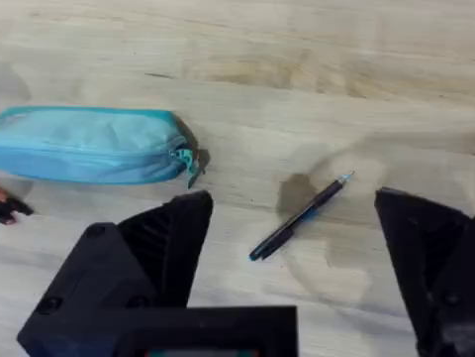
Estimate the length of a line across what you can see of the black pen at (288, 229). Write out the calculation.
Real span ≈ 14.4 cm
Opposite edges: (252, 260), (353, 174)
Span in the image = √((353 − 252)² + (260 − 174)²) = 133 px
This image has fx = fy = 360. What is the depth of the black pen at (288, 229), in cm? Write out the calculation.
Depth = focal length × real span ÷ span in the image = 360 × 14.4 ÷ 133 = 39.0 cm
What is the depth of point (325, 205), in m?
0.394
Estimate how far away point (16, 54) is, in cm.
44.0
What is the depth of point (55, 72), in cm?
43.3
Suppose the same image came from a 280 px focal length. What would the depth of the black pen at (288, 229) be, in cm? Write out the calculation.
Depth = focal length × real span ÷ span in the image = 280 × 14.4 ÷ 133 = 30.3 cm
